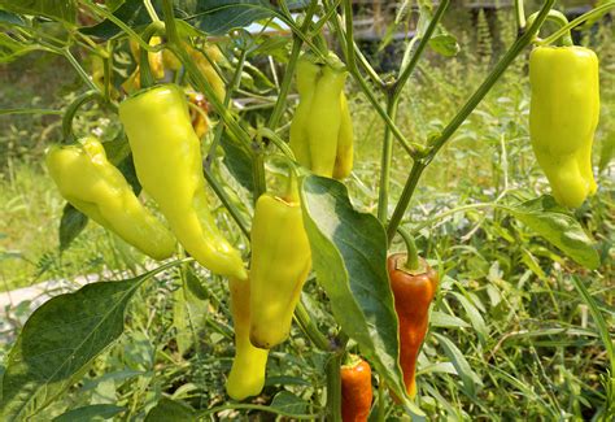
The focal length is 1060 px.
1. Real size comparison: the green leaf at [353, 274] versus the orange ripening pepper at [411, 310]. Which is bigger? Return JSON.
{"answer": "green leaf"}
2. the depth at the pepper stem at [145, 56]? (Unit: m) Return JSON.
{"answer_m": 0.591}
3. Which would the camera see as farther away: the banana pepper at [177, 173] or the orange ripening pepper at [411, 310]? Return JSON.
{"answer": "orange ripening pepper"}
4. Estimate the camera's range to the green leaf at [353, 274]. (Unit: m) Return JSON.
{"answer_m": 0.525}
